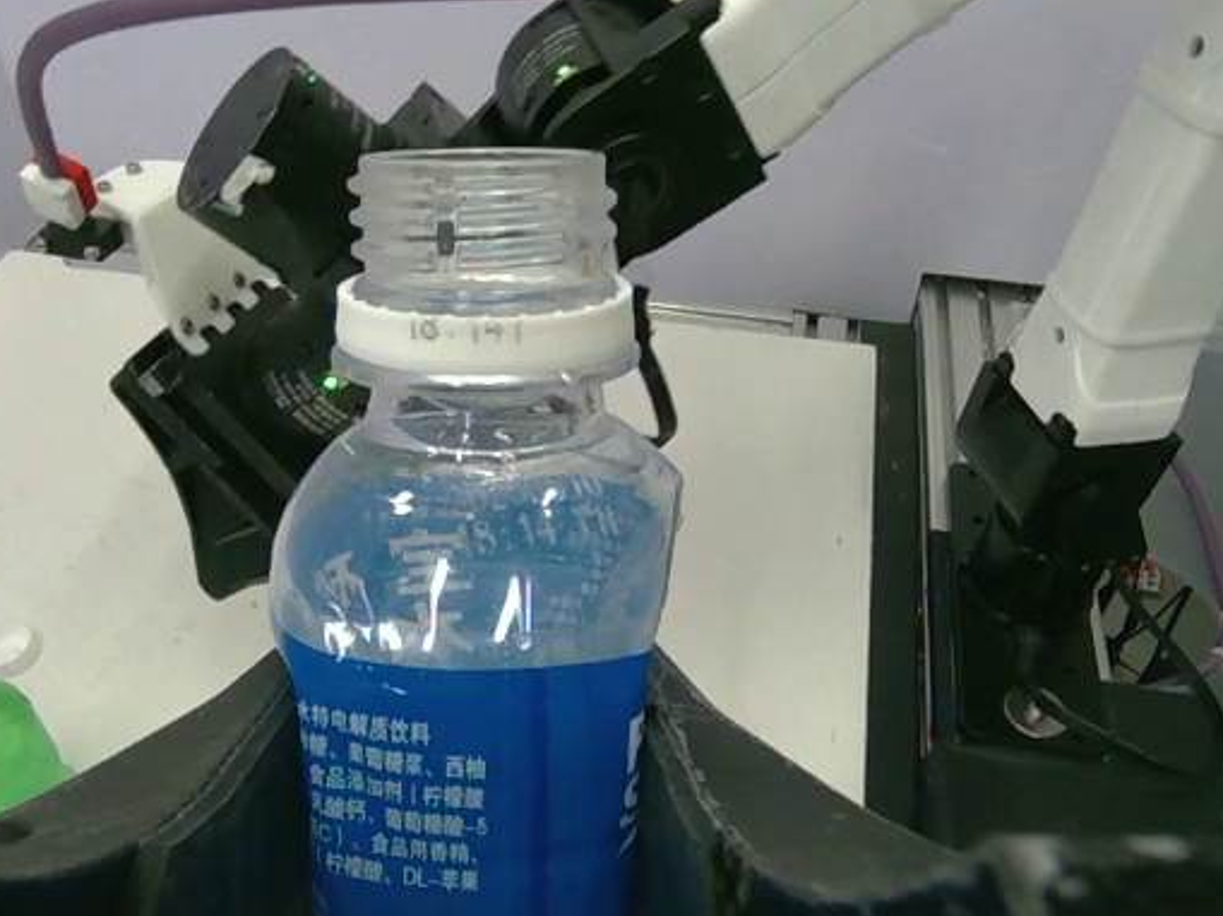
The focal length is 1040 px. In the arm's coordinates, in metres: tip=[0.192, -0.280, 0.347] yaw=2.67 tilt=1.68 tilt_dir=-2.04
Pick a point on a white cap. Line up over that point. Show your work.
White cap: pixel (414, 342)
Going straight down, the gripper lands at: (482, 643)
Offset right in the picture: about -0.004 m
Offset up in the picture: about -0.010 m, ignoring height (the point only appears above the landing spot because of the viewpoint)
Picture right, in the arm's axes = (cos(yaw), sin(yaw)) = (cos(2.67), sin(2.67)) = (-0.891, 0.454)
Picture up, in the arm's axes = (-sin(yaw), cos(yaw)) = (-0.454, -0.891)
Move = offset right * picture right + offset up * picture up = -0.004 * (-0.891, 0.454) + (-0.010) * (-0.454, -0.891) = (0.008, 0.007) m
New position = tip + move = (0.192, -0.280) + (0.008, 0.007) = (0.200, -0.273) m
Length of the move = sqrt(0.008^2 + 0.007^2) = 0.011 m
Lined up already (within 0.02 m)? 0.011 < 0.02, so yes
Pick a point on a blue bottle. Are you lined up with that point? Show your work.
Blue bottle: pixel (484, 510)
Going straight down, the gripper lands at: (482, 643)
Offset right in the picture: about 0.003 m
Offset up in the picture: about -0.022 m, ignoring height (the point only appears above the landing spot because of the viewpoint)
Picture right, in the arm's axes = (cos(yaw), sin(yaw)) = (cos(2.67), sin(2.67)) = (-0.891, 0.454)
Picture up, in the arm's axes = (-sin(yaw), cos(yaw)) = (-0.454, -0.891)
Move = offset right * picture right + offset up * picture up = 0.003 * (-0.891, 0.454) + (-0.022) * (-0.454, -0.891) = (0.007, 0.021) m
New position = tip + move = (0.192, -0.280) + (0.007, 0.021) = (0.199, -0.259) m
Length of the move = sqrt(0.007^2 + 0.021^2) = 0.022 m
Lined up (within 0.02 m)? 0.022 >= 0.02, so no
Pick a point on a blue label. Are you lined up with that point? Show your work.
Blue label: pixel (469, 765)
Going straight down, the gripper lands at: (482, 643)
Offset right in the picture: about 0.001 m
Offset up in the picture: about -0.040 m
Picture right, in the arm's axes = (cos(yaw), sin(yaw)) = (cos(2.67), sin(2.67)) = (-0.891, 0.454)
Picture up, in the arm's axes = (-sin(yaw), cos(yaw)) = (-0.454, -0.891)
Move = offset right * picture right + offset up * picture up = 0.001 * (-0.891, 0.454) + (-0.040) * (-0.454, -0.891) = (0.017, 0.036) m
New position = tip + move = (0.192, -0.280) + (0.017, 0.036) = (0.209, -0.244) m
Length of the move = sqrt(0.017^2 + 0.036^2) = 0.040 m
Lined up (within 0.02 m)? 0.040 >= 0.02, so no
